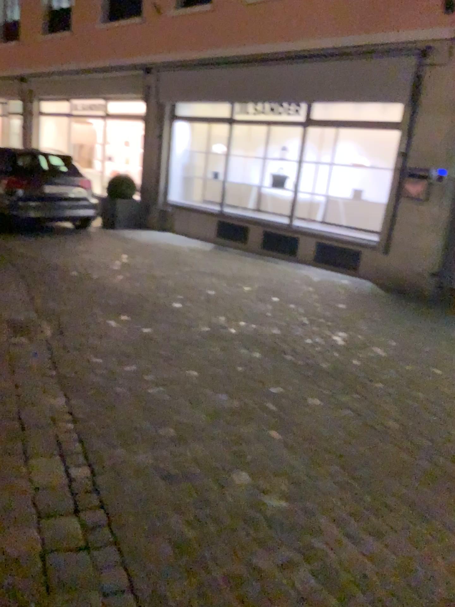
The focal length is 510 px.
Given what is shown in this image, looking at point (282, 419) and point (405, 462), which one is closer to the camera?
point (405, 462)

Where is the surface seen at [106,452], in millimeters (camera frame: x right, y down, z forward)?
(-577, 749, 2441)

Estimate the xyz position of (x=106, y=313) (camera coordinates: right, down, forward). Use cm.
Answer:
(-110, 15, 464)

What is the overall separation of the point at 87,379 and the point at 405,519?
203 centimetres

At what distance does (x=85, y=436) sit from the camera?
2570 mm

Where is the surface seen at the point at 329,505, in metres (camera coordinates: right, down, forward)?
(0.44, 0.89, 2.18)

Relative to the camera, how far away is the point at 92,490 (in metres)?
2.16

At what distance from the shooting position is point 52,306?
470 cm

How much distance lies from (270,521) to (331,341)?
98.7 inches

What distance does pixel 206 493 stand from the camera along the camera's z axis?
7.24 ft

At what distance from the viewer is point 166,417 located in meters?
2.84

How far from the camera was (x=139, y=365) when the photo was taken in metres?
3.56

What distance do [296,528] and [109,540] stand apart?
2.38 ft

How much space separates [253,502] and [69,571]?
79 centimetres

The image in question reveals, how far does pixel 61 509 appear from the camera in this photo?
2.02 metres

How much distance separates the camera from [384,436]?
2.82 m

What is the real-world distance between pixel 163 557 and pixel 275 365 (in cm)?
206

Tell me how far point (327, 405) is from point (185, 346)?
1.30m

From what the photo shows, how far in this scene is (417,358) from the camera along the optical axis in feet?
13.6
